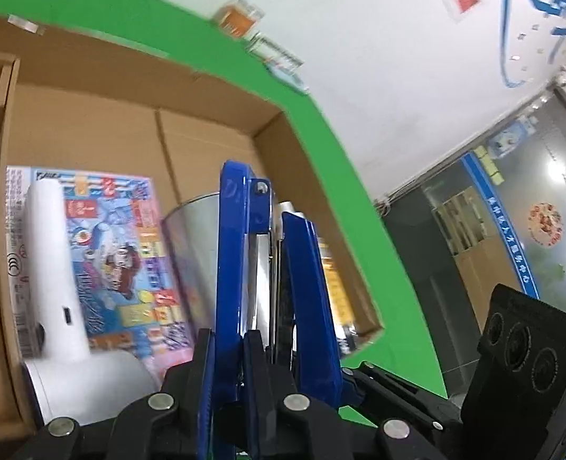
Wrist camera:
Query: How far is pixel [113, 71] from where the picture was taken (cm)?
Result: 27.1
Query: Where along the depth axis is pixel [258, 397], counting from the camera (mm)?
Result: 77
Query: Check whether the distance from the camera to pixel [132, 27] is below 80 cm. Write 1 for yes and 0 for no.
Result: 1
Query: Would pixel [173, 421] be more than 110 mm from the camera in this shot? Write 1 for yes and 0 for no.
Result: 0
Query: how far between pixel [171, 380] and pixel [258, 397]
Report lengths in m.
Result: 0.028
